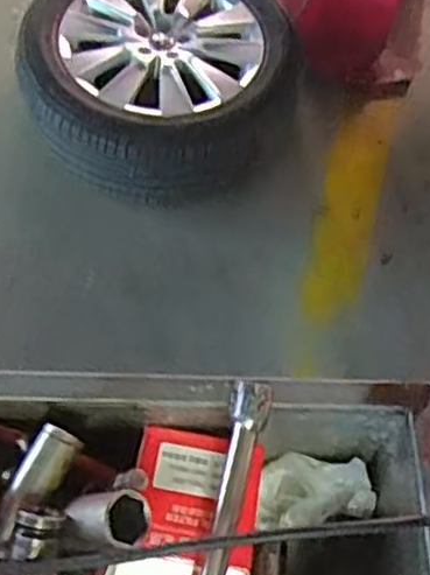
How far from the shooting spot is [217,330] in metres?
1.806

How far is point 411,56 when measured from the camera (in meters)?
2.147

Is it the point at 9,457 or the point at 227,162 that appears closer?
the point at 9,457

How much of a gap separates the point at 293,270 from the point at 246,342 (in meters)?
0.192

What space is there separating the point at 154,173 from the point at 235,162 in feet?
0.566

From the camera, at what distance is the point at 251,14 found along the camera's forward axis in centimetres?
177.2

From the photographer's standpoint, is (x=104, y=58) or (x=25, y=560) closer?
(x=25, y=560)

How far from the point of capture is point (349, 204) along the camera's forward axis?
1.775 meters

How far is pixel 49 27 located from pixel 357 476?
1399 millimetres

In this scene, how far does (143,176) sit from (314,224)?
0.397 m

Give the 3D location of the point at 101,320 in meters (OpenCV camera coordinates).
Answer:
(-0.247, 0.071, 1.769)

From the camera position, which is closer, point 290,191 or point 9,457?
point 9,457

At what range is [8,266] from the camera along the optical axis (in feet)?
5.713

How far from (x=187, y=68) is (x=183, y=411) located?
1300 millimetres

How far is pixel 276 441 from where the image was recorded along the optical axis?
22.92 inches

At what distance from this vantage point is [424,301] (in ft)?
5.843

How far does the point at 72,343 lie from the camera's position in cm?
174.3

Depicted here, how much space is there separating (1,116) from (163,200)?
0.422 meters

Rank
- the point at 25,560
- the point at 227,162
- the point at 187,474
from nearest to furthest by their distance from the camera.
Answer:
the point at 25,560, the point at 187,474, the point at 227,162

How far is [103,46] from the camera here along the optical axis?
67.24 inches

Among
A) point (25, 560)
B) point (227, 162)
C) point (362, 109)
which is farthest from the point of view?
point (362, 109)

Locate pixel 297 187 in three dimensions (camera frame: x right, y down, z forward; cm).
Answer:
(17.9, -21.8, 174.7)

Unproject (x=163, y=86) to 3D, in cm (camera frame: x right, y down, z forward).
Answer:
(-10.7, -41.8, 166.6)
